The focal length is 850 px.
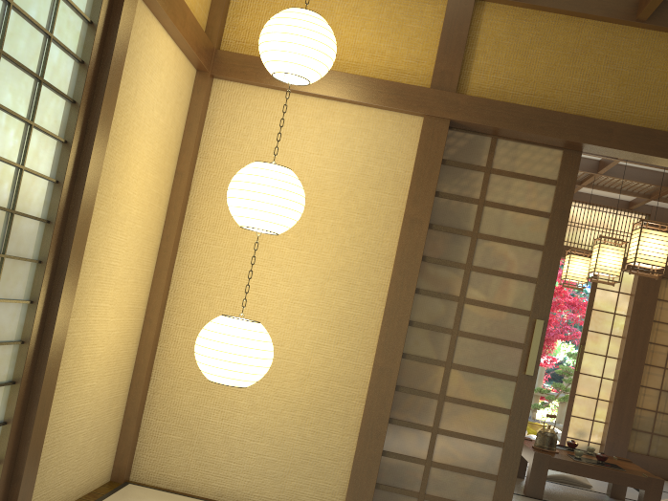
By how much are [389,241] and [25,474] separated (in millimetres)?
2194

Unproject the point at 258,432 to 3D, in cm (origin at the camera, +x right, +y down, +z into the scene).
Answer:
(-40, 97, 449)

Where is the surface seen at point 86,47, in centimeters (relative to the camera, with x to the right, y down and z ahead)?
(-91, -75, 315)

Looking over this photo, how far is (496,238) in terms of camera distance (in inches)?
182

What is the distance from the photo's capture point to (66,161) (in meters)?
3.12

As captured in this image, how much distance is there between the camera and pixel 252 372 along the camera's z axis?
3.73 m

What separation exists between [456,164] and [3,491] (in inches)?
111

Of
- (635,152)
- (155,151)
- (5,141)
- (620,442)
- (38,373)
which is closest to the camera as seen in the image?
(5,141)

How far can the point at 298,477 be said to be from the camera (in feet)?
14.6

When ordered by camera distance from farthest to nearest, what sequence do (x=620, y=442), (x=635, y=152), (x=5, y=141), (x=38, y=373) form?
(x=620, y=442) → (x=635, y=152) → (x=38, y=373) → (x=5, y=141)

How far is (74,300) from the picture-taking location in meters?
3.32

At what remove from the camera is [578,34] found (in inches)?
179

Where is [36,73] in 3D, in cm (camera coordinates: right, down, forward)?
(-98, -58, 281)

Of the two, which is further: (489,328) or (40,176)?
(489,328)

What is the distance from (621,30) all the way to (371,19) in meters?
1.31

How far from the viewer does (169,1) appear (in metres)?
3.72

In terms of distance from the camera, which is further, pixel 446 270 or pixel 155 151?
pixel 446 270

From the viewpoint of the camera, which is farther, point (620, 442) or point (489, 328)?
point (620, 442)

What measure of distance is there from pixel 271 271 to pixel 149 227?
0.69 metres

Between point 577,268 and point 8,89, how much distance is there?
257 inches

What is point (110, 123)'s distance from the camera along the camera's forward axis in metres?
3.35

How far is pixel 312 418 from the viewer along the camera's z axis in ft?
14.7

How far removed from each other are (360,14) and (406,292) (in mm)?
1519
